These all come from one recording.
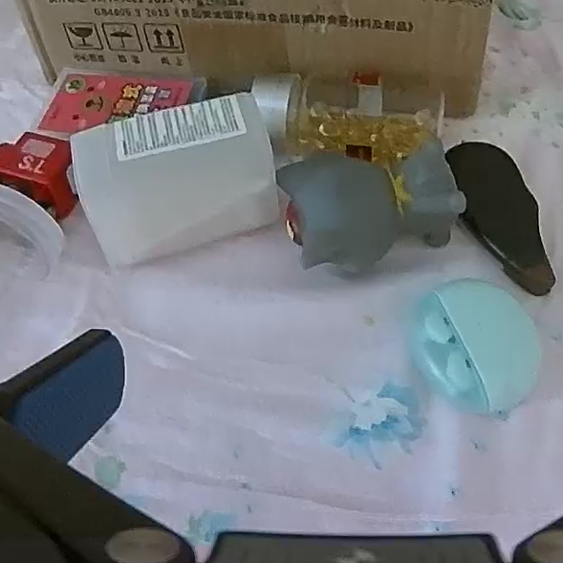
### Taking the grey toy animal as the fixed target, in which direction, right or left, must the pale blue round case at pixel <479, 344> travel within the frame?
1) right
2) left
2) left

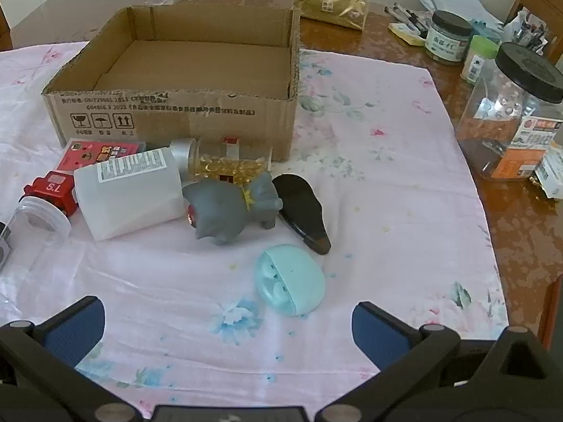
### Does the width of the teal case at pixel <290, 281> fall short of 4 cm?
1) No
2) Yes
1) No

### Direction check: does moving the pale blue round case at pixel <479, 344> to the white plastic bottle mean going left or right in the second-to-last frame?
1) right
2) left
2) left

